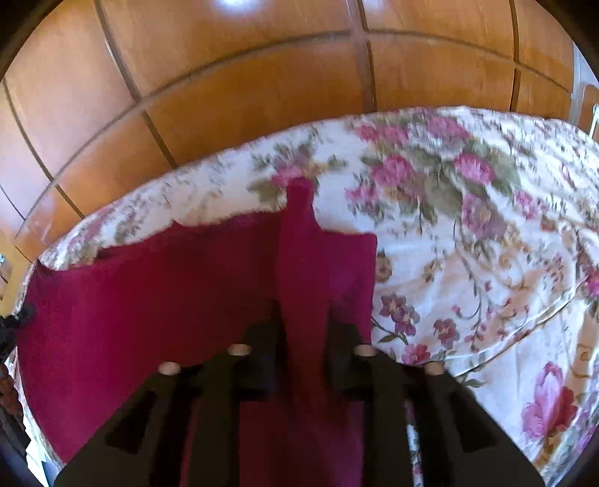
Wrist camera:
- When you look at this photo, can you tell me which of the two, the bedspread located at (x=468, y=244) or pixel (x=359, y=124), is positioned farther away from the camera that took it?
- Pixel (x=359, y=124).
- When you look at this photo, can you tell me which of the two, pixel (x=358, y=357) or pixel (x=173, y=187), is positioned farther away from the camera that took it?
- Pixel (x=173, y=187).
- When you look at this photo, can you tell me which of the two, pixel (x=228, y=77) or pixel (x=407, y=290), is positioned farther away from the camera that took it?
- Pixel (x=228, y=77).
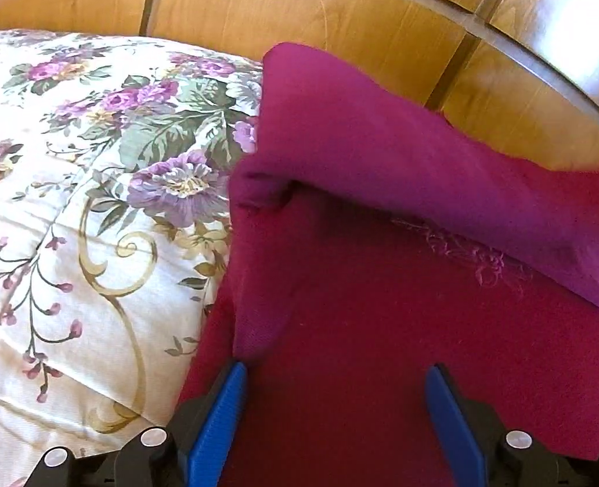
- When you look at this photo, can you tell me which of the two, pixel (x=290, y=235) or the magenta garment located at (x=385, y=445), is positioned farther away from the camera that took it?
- Pixel (x=290, y=235).
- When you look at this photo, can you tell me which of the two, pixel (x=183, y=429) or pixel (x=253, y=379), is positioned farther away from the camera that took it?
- Pixel (x=253, y=379).
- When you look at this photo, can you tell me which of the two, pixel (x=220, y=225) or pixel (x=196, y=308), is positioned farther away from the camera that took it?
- Pixel (x=220, y=225).
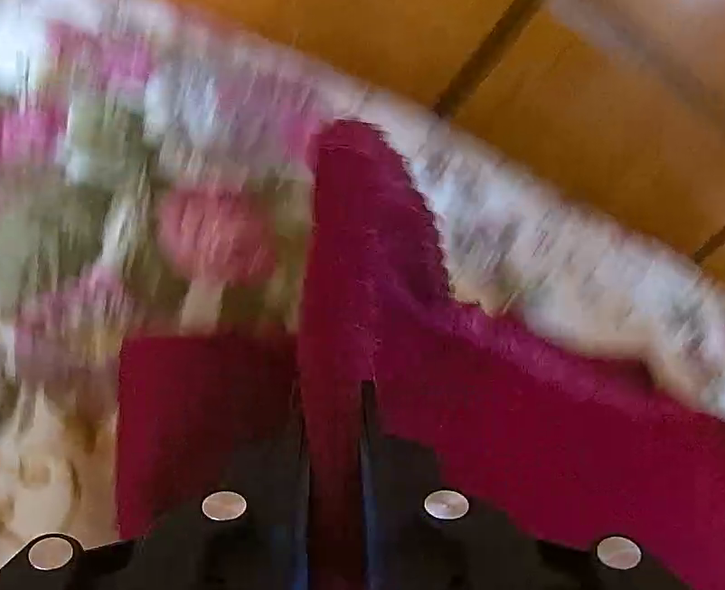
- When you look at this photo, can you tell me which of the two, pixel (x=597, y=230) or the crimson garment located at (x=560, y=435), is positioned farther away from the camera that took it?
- Pixel (x=597, y=230).
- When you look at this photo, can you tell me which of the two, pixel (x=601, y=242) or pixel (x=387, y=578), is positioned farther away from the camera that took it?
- Pixel (x=601, y=242).
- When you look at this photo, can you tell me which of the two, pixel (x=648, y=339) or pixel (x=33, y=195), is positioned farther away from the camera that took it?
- Pixel (x=648, y=339).
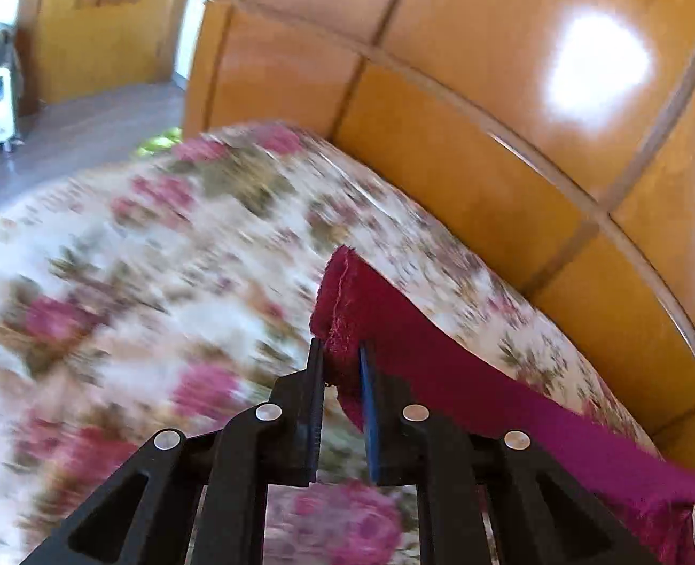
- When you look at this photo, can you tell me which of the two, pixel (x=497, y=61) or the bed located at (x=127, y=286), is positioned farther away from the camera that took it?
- Pixel (x=497, y=61).
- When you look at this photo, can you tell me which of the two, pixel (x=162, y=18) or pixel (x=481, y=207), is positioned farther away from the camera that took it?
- Pixel (x=162, y=18).
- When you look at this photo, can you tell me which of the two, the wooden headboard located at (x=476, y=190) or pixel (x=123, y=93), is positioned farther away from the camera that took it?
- Pixel (x=123, y=93).
